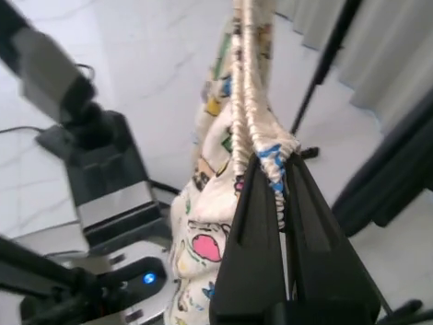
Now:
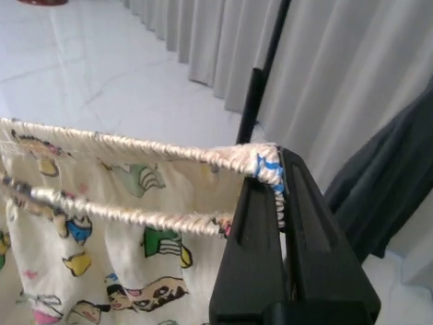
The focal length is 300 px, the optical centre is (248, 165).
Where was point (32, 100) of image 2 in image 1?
[126, 17]
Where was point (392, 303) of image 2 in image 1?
out of view
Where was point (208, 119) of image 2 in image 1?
[284, 53]
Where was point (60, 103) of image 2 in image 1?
[149, 22]
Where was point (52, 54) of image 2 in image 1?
out of view
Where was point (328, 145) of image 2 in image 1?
[405, 92]
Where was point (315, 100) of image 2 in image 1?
[402, 41]
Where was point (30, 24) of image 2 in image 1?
out of view
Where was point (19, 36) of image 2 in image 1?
out of view
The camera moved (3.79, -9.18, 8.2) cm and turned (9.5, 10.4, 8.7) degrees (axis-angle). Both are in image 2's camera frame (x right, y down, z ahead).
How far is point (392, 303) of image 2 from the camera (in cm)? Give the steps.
In image 1: out of view, so can't triangulate
Depth by eye ≈ 117.1 cm
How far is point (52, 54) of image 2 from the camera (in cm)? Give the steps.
In image 1: out of view, so can't triangulate
Depth by eye ≈ 197.0 cm
